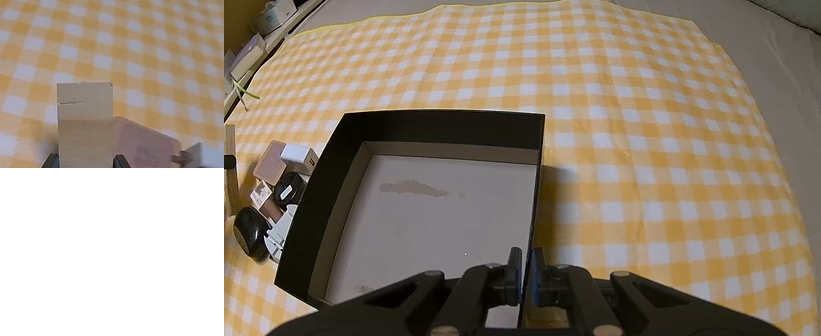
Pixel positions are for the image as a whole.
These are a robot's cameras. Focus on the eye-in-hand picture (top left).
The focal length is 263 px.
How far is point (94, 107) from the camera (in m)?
0.133
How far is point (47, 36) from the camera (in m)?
0.289
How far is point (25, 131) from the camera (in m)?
0.223
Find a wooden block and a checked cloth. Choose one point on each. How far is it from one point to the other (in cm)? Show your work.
Wooden block: pixel (85, 141), depth ~ 13.3 cm
Checked cloth: pixel (123, 40), depth ~ 32.0 cm
Gap across the image ~ 10.3 cm
Depth gap = 32.0 - 13.3 = 18.7 cm
Distance = sqrt(gap across the image**2 + depth gap**2) = sqrt(10.3**2 + 18.7**2) = 21.3 cm
